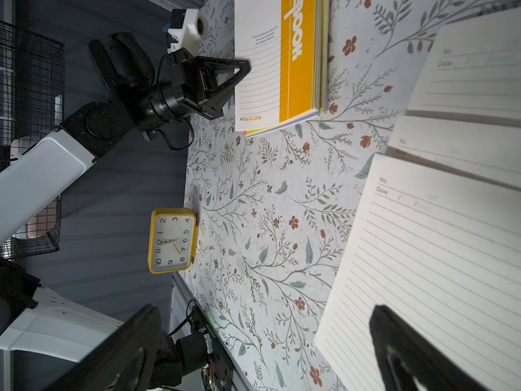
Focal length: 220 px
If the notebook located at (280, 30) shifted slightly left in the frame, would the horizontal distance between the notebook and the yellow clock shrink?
yes
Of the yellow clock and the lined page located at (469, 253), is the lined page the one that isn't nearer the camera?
no
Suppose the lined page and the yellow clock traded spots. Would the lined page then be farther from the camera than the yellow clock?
yes
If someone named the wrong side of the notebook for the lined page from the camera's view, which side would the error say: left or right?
left
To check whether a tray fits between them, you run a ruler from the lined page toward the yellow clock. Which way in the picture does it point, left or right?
left
